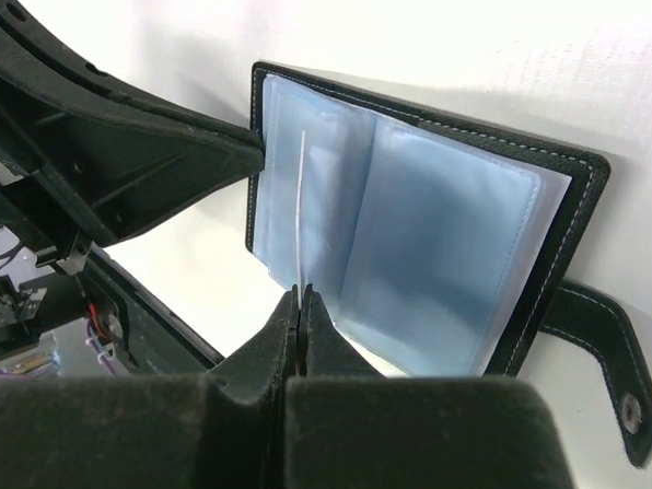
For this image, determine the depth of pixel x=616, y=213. ~4.9 inches
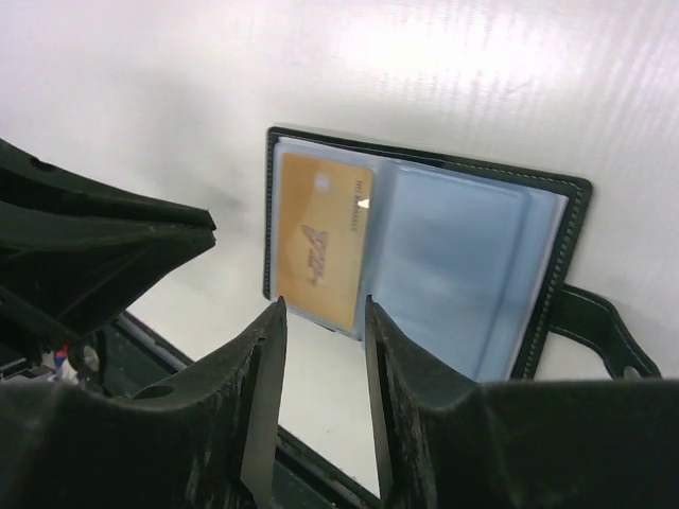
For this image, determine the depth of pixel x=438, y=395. ~2.7 inches
